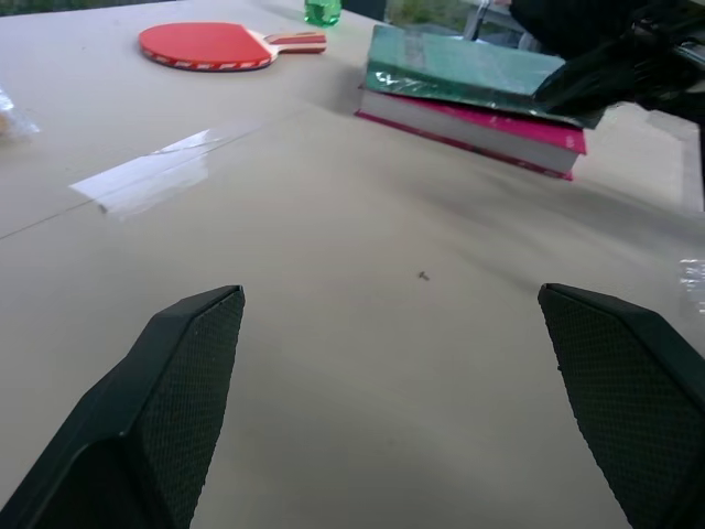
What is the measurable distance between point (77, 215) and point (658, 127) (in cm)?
67.3

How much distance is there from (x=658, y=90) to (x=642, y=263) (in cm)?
12.1

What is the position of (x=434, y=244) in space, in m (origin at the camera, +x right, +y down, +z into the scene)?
(0.055, -0.017, 0.293)

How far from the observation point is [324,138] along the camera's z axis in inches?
15.64

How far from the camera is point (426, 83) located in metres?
0.417

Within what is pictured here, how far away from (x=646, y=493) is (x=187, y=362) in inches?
2.94

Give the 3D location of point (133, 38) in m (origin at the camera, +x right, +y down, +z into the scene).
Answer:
(-0.264, -0.280, 0.516)

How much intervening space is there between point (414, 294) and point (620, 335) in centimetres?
17.7

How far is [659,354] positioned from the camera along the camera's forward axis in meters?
0.067

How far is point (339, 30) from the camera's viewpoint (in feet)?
2.276

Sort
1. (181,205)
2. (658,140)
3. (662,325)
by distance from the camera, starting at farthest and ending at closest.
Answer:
(658,140)
(181,205)
(662,325)

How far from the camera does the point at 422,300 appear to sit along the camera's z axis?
0.248 metres

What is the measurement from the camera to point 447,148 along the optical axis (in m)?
0.427

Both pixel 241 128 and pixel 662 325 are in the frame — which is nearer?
pixel 662 325

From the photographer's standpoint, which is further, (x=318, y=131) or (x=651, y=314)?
(x=318, y=131)

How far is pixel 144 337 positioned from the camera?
0.231 ft

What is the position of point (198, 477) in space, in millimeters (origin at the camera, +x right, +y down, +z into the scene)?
(-26, 35, 71)

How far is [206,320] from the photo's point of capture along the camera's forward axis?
79mm

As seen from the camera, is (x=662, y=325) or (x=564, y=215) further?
(x=564, y=215)

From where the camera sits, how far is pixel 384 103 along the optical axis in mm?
437

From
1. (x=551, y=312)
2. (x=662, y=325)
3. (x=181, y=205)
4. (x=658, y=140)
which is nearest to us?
(x=662, y=325)

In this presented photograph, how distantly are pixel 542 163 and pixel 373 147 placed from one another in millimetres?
163

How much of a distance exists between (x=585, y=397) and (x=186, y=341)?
0.074m
